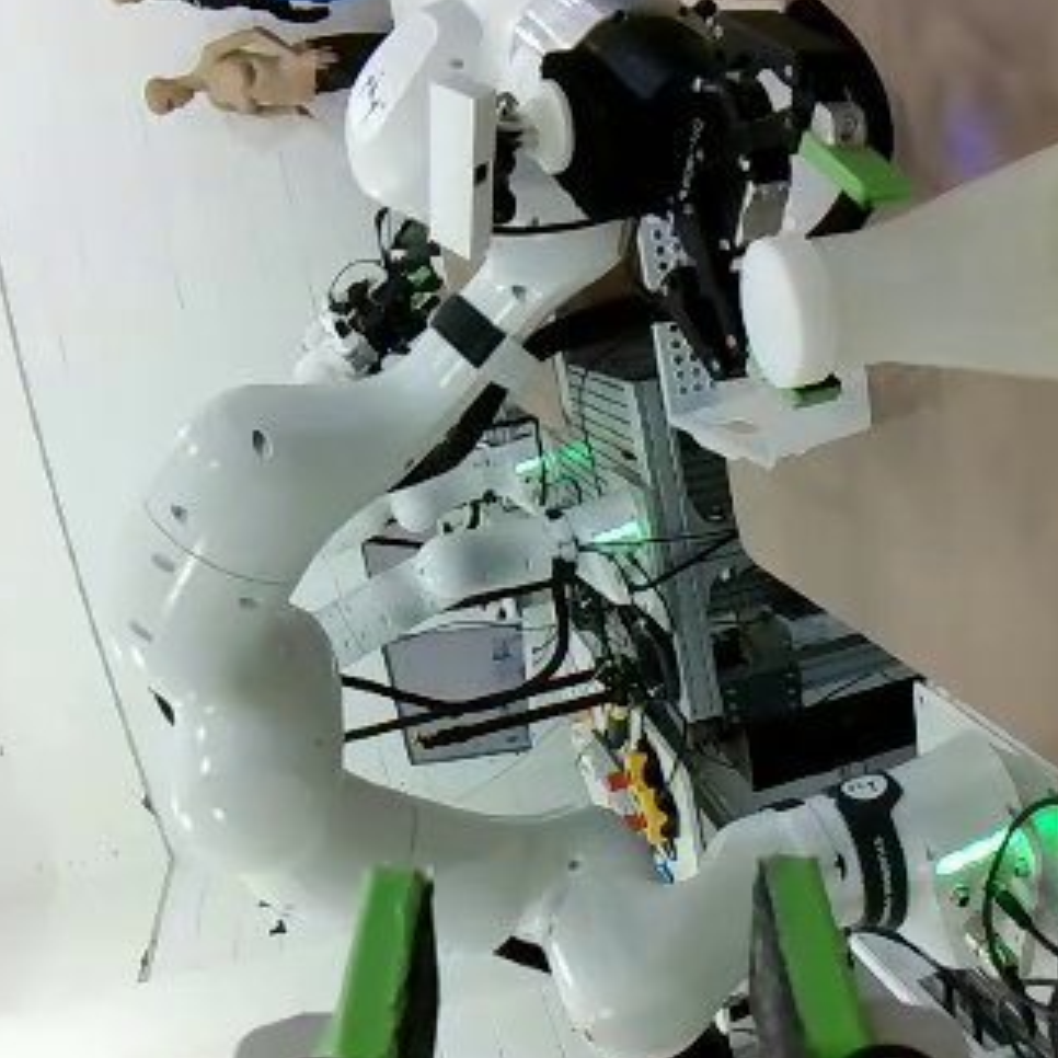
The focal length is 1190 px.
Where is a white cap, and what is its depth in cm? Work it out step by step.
Position in the image: (786, 300)
Endpoints: (778, 238), (798, 384)
Span in pixels = sqrt((798 - 778)^2 + (384 - 238)^2) = 147 px
Real span ≈ 5.1 cm
Depth = focal length * real span / span in pixels = 1190 * 5.1 / 147 = 41.3 cm
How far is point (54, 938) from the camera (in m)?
4.273
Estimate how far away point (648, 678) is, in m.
2.150
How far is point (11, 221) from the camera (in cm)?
365.7
